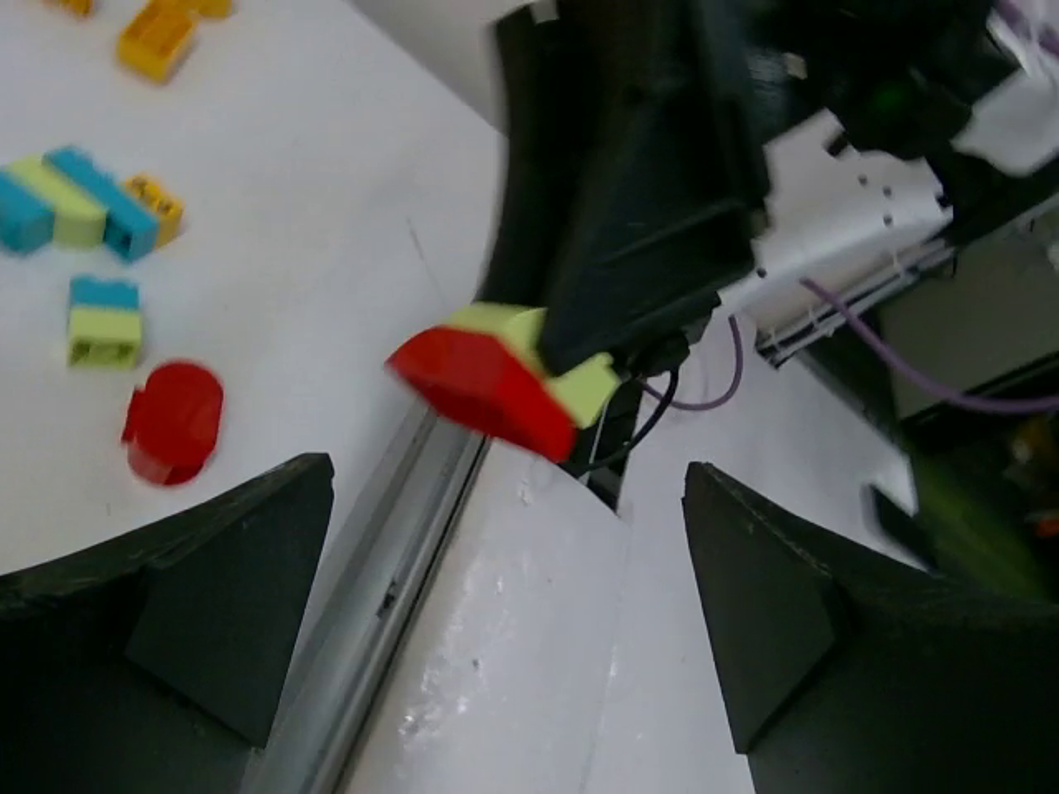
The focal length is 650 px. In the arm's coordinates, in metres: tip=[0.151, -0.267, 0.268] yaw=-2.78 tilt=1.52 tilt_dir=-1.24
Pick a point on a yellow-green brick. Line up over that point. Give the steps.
Yellow-green brick: pixel (78, 214)
Where the gripper would land: (226, 685)
Error right in the picture ≈ -0.150 m
Error up in the picture ≈ 0.218 m
Picture right, in the arm's axes = (cos(yaw), sin(yaw)) = (cos(-2.78), sin(-2.78)) = (-0.935, -0.354)
Picture up, in the arm's axes = (-sin(yaw), cos(yaw)) = (0.354, -0.935)
Move = error right * picture right + error up * picture up = -0.150 * (-0.935, -0.354) + 0.218 * (0.354, -0.935) = (0.217, -0.151) m
New position = tip + move = (0.151, -0.267) + (0.217, -0.151) = (0.368, -0.418) m
Length of the move = sqrt(0.217^2 + (-0.151)^2) = 0.264 m
Lined up before the move (within 0.02 m)? 0.264 >= 0.02, so no
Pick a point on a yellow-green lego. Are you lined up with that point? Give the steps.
Yellow-green lego: pixel (105, 338)
Where the gripper would land: (226, 685)
Error right in the picture ≈ -0.112 m
Error up in the picture ≈ 0.148 m
Picture right, in the arm's axes = (cos(yaw), sin(yaw)) = (cos(-2.78), sin(-2.78)) = (-0.935, -0.354)
Picture up, in the arm's axes = (-sin(yaw), cos(yaw)) = (0.354, -0.935)
Move = error right * picture right + error up * picture up = -0.112 * (-0.935, -0.354) + 0.148 * (0.354, -0.935) = (0.157, -0.099) m
New position = tip + move = (0.151, -0.267) + (0.157, -0.099) = (0.308, -0.366) m
Length of the move = sqrt(0.157^2 + (-0.099)^2) = 0.186 m
Lined up (within 0.02 m)? 0.186 >= 0.02, so no
